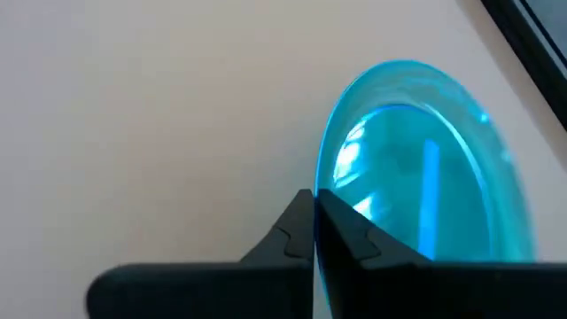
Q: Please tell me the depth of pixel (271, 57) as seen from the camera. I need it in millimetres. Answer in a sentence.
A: Seen from the camera, pixel (271, 57) lies at a depth of 174 mm.
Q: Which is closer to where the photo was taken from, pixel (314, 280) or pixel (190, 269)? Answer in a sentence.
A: From the camera's viewpoint, the closer of pixel (314, 280) and pixel (190, 269) is pixel (190, 269).
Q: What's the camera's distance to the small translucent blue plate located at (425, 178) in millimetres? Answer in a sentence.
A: The small translucent blue plate located at (425, 178) appears at a camera distance of 153 mm.
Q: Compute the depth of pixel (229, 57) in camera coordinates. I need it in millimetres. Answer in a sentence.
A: The picture puts pixel (229, 57) at a depth of 167 mm.
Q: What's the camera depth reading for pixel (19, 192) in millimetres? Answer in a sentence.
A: Pixel (19, 192) appears at a camera distance of 126 mm.
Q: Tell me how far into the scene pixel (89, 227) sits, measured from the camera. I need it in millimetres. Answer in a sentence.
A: In camera coordinates, pixel (89, 227) has a depth of 128 mm.
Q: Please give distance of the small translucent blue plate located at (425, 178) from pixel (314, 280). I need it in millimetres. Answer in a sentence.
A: The distance from the small translucent blue plate located at (425, 178) to pixel (314, 280) is 79 mm.
